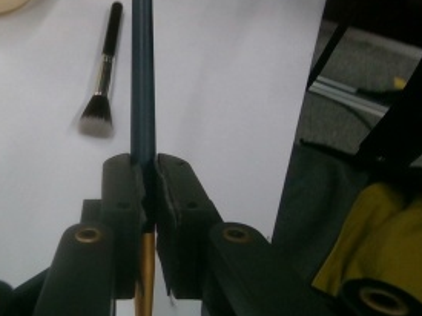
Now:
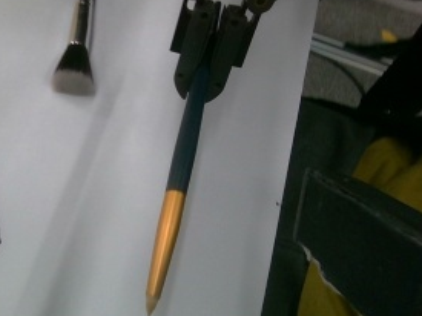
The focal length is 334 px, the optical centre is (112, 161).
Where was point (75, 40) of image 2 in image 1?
[99, 92]
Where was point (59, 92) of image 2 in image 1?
[84, 135]
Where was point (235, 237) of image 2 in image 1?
hidden
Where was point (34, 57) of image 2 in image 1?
[64, 104]
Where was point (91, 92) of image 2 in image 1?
[110, 135]
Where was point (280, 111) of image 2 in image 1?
[273, 156]
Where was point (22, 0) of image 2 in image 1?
[56, 57]
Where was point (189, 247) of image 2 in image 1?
hidden
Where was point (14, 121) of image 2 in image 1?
[45, 157]
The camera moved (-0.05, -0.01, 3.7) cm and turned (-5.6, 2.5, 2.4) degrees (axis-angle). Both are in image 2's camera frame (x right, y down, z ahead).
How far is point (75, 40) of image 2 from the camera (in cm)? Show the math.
Same point in image 1: (99, 92)
Lens distortion: small
Corrected for the turn = (99, 92) rotated by (5.6, -2.5, -2.4) degrees = (80, 58)
Disparity in y = 58 - 40 = 18 px
Pixels from centre = 58 - 161 = -103 px
Depth = (focal length * move down - pixels from centre * move ahead) / disparity = (334 * (-0.01) - (-103) * 3.7) / 18 = (-3.34 - (-381.1)) / 18 = 377.76 / 18 = 21.0 cm
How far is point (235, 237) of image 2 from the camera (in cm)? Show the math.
Same point in image 1: hidden, so can't triangulate
Depth: about 18.6 cm
